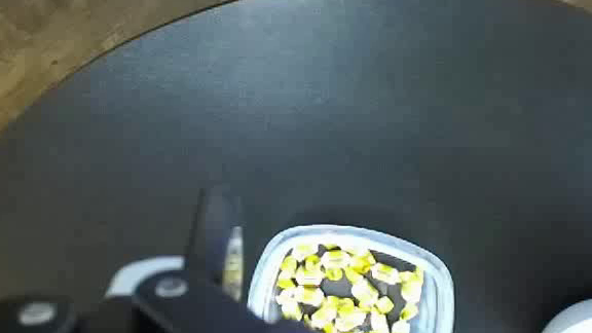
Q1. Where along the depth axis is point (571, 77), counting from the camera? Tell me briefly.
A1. Looks like 24.6 inches.

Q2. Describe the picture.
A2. A pale-rimmed container of small yellow and whitish pieces sits on a dark, curved-edged surface, with part of a dark gripper at the lower left and a white object at the right edge.

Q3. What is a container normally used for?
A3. A container is normally used for holding or storing things.

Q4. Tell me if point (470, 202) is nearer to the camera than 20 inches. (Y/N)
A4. N.

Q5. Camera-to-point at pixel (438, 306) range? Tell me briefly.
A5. About 27.3 inches from the camera.

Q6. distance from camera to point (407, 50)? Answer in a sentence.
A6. I'd say 25.1 inches.

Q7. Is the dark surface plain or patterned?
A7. The dark surface looks plain, with no bold pattern.

